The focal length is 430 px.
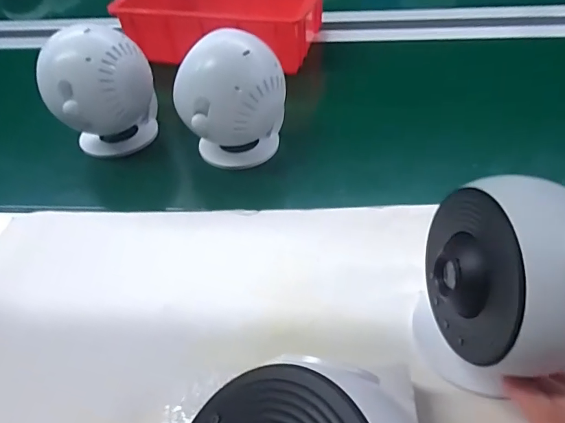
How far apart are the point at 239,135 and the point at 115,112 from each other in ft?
0.496

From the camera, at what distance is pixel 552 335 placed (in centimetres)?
21.1

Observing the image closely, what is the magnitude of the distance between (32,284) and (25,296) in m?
0.012

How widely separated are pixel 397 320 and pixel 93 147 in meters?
0.399

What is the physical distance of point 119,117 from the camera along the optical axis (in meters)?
0.482

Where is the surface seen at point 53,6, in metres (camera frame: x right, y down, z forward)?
(-0.557, -0.499, 1.053)

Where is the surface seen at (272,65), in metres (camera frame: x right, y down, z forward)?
(-0.009, -0.146, 0.428)

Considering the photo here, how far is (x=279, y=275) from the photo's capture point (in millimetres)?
380

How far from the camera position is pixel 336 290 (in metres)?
0.362

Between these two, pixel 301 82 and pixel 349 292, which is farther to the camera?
pixel 301 82

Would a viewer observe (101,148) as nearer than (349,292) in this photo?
No

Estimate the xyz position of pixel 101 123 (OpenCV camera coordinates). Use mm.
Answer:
(-195, -96, 467)

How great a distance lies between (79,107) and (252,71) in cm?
18.0

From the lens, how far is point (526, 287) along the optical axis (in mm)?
207

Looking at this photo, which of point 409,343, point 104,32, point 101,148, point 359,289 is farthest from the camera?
point 101,148

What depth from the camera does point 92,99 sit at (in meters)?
0.442

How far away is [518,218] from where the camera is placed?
21.8 cm

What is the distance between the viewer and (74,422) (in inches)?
12.70

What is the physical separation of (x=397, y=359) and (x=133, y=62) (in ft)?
1.305

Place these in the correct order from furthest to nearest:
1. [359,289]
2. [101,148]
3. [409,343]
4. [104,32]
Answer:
[101,148]
[104,32]
[359,289]
[409,343]

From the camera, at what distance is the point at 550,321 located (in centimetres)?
20.9

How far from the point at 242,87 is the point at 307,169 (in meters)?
0.139

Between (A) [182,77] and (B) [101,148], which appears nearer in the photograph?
(A) [182,77]
